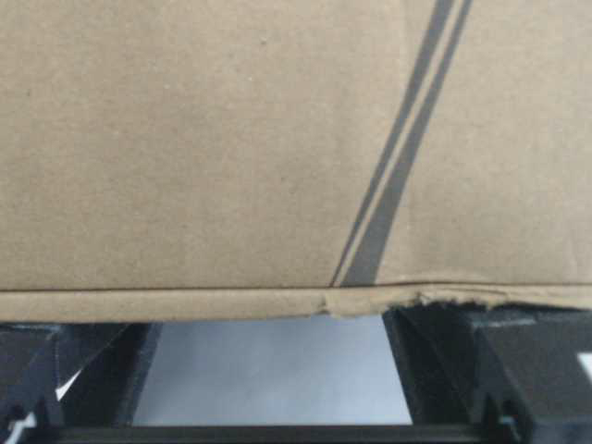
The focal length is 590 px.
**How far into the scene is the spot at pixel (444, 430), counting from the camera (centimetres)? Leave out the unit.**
8.3

